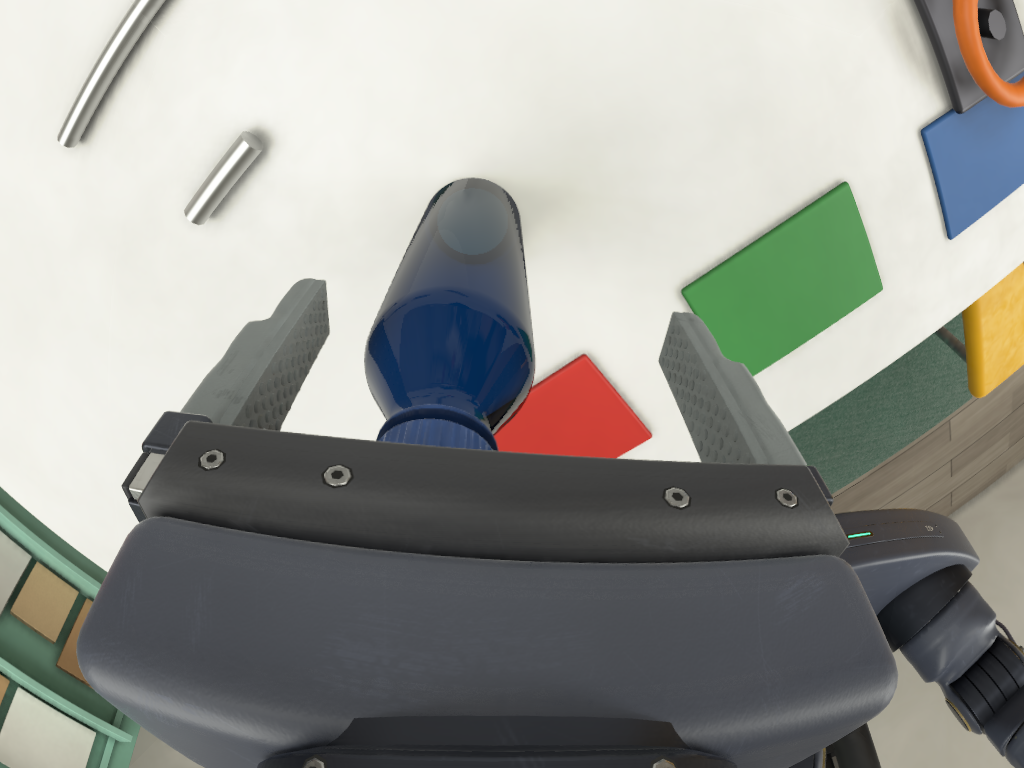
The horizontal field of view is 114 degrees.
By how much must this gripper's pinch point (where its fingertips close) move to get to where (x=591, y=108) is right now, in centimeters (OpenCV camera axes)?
(4.5, -12.0, 7.2)

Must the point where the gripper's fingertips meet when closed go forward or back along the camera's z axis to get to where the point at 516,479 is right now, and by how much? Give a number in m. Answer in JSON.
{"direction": "back", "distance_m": 0.088}

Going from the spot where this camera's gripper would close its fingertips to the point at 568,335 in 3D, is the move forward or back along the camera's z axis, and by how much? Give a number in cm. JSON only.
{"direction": "forward", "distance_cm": 15.0}

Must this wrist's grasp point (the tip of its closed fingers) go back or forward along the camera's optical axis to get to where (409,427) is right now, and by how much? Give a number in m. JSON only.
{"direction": "back", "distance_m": 0.054}

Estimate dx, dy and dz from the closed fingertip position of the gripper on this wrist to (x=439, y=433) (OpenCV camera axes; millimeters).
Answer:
(-11, 31, -56)

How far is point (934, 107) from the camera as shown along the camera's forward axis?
214 millimetres

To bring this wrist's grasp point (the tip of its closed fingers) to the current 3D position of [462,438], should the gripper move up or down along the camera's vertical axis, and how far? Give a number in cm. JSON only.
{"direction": "down", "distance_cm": 3.2}

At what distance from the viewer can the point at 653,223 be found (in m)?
0.271

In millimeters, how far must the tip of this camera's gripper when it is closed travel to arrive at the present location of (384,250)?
145

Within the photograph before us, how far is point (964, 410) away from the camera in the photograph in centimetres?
139.9

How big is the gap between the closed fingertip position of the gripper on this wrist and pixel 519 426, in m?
0.192

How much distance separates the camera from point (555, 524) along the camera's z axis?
6.8cm

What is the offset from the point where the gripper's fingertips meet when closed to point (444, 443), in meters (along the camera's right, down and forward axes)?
(-0.010, 0.033, -0.058)

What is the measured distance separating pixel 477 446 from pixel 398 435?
1.7 centimetres

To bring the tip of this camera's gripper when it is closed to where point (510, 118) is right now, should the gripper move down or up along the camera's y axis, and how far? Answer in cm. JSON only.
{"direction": "up", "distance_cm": 11.4}

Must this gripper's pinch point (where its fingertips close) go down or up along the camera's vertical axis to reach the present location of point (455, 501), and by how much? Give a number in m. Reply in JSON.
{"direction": "down", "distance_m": 0.037}

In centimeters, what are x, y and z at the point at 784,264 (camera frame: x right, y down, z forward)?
(16.7, -7.3, 27.9)

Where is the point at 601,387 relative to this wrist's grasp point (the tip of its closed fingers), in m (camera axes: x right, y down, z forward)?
(0.062, 0.023, 0.167)
